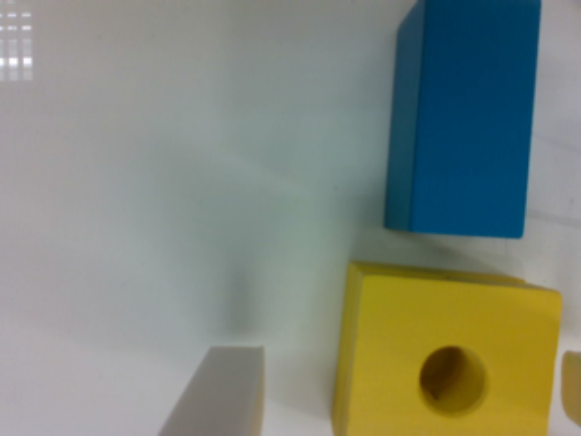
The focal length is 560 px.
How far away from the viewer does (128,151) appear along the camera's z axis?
16.4cm

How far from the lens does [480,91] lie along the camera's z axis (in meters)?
0.138

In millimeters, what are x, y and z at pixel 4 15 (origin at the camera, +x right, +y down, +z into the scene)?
(-83, -58, 161)

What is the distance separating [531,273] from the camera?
169mm

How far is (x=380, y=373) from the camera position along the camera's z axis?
13.9cm

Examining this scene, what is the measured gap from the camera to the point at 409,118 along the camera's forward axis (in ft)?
0.477

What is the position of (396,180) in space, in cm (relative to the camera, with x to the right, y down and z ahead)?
(2.9, -1.0, 15.5)

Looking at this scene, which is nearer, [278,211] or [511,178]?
[511,178]

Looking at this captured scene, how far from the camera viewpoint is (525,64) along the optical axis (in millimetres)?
138

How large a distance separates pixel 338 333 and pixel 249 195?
4.9 centimetres

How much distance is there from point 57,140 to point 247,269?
0.067 meters

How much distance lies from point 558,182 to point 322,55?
0.080 m

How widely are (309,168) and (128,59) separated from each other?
6.2 cm

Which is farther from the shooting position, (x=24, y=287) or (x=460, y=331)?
(x=24, y=287)

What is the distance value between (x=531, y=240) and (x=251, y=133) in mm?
90

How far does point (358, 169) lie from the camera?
166 mm

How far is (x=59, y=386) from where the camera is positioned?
0.545 ft

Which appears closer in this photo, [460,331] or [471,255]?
[460,331]

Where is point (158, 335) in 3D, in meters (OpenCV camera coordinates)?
(-0.040, 0.035, 0.166)

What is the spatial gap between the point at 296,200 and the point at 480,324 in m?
0.061

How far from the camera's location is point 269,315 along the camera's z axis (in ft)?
0.548
